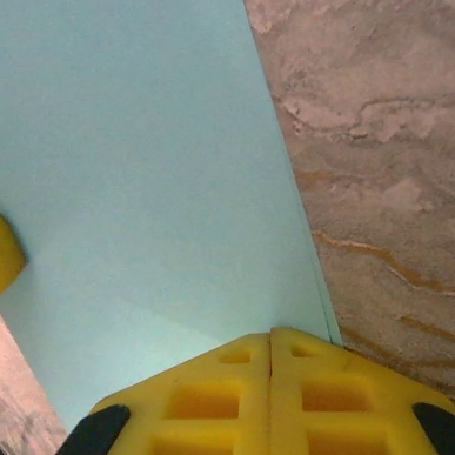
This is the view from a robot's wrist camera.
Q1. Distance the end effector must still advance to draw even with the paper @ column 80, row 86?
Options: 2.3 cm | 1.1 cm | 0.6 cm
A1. 2.3 cm

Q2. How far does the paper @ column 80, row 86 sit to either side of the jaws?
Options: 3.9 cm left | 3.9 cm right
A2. 3.9 cm left

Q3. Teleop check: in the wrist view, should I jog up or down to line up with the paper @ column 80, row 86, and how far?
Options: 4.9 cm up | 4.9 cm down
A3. 4.9 cm up

